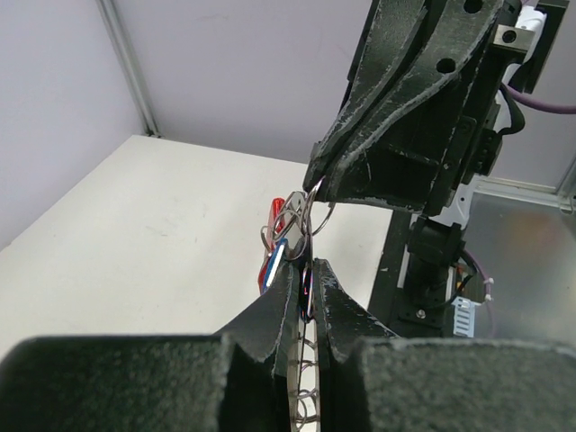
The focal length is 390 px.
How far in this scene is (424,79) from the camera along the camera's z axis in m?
0.150

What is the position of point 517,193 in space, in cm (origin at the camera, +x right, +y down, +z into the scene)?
(48.1, -4.7, 78.4)

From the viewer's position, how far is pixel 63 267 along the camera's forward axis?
0.735 metres

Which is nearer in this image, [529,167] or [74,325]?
[74,325]

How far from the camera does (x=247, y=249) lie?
28.87 inches

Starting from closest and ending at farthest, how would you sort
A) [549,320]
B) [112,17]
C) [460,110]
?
[460,110], [549,320], [112,17]

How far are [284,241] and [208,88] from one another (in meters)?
0.869

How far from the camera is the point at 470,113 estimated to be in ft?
0.578

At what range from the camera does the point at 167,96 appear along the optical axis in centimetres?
99.4

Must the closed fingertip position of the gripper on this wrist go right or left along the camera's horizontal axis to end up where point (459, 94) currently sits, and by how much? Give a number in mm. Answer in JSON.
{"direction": "right", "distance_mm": 69}

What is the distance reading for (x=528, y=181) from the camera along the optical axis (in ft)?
2.568

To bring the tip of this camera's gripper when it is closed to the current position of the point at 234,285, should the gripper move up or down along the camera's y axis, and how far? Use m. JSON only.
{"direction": "down", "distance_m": 0.100}

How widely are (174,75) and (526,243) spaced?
0.844 meters

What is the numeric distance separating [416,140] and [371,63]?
0.041 meters

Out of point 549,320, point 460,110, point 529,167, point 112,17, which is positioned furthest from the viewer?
point 112,17

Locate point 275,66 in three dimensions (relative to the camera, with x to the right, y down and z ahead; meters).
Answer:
(-0.024, -0.313, 0.821)

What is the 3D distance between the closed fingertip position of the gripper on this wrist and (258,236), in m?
0.611

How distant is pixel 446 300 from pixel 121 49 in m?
0.881

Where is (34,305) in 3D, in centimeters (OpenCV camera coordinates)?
(-42.6, 15.1, 68.0)

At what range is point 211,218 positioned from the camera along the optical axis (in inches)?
31.56

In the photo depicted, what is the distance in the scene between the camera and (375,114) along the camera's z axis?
140 mm

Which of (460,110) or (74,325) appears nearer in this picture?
(460,110)

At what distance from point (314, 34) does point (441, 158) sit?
652mm

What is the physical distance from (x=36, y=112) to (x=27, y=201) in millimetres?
177

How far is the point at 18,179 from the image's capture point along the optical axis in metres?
0.781

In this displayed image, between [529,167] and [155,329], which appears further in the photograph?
[529,167]

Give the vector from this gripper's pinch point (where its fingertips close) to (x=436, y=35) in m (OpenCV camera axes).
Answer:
(0.053, -0.095, 0.009)
